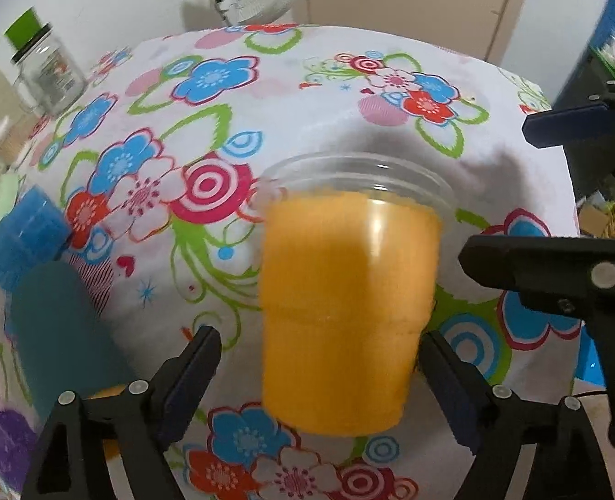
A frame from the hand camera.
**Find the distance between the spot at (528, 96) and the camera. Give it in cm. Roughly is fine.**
18

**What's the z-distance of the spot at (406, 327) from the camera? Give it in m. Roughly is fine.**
0.08

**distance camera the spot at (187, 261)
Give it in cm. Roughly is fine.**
15

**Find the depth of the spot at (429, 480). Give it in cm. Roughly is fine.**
10

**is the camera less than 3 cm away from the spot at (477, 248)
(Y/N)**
N.

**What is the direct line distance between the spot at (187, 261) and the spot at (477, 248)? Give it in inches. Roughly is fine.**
6

